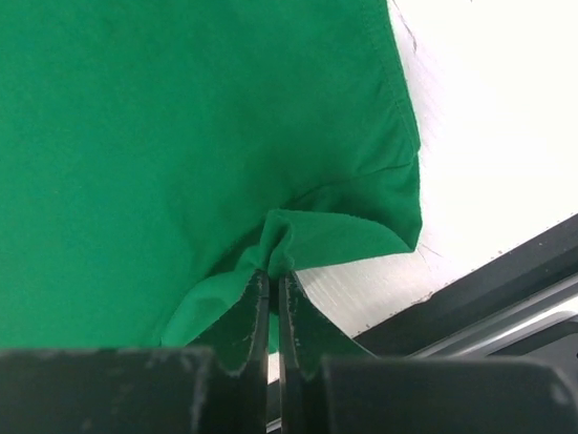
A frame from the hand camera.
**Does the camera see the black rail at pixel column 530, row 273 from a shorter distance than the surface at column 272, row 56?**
No.

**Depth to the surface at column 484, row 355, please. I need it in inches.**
Around 9.1 inches.

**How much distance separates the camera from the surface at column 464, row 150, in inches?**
Around 7.8 inches.

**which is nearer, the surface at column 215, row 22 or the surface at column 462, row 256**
The surface at column 215, row 22.

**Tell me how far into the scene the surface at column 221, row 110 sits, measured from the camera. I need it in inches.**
Around 8.0 inches.

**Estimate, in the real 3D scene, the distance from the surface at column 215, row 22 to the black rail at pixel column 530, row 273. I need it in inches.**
Around 7.9 inches.

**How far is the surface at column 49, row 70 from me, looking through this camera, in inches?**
Around 7.6 inches.

